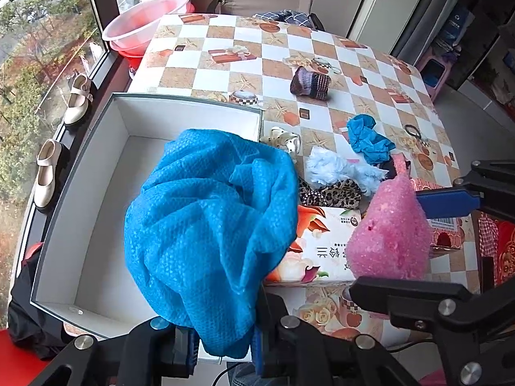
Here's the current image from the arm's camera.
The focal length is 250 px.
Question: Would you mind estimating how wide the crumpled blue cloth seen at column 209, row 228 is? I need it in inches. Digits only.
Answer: 2.0

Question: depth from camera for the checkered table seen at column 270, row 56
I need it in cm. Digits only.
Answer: 47.1

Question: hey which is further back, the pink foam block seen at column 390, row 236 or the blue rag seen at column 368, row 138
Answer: blue rag

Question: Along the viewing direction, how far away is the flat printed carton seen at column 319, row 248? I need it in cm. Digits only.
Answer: 26.6

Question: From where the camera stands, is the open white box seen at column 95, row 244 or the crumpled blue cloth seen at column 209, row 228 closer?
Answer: crumpled blue cloth

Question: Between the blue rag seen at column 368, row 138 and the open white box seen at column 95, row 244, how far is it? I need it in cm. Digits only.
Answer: 47.4

